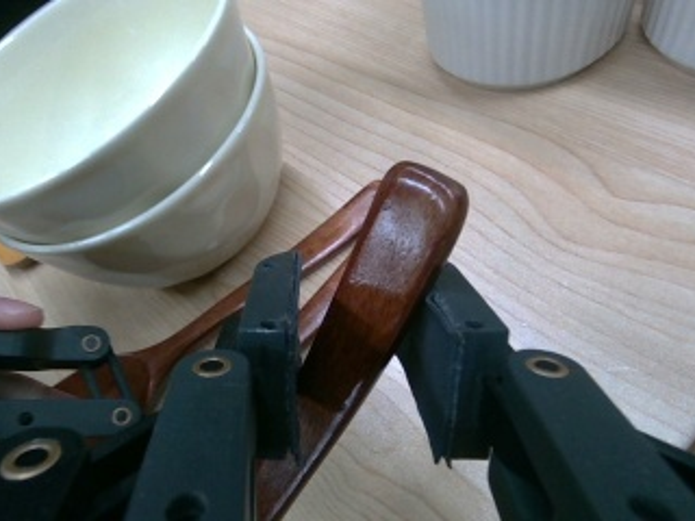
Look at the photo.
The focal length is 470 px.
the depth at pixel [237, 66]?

roughly 144 mm

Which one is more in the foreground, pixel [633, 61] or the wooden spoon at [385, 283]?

the wooden spoon at [385, 283]

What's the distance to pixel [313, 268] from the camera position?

roughly 187 mm

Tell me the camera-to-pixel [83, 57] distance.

roughly 193 mm

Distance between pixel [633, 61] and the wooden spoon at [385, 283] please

roughly 186 mm

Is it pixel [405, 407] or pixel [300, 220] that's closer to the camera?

pixel [405, 407]

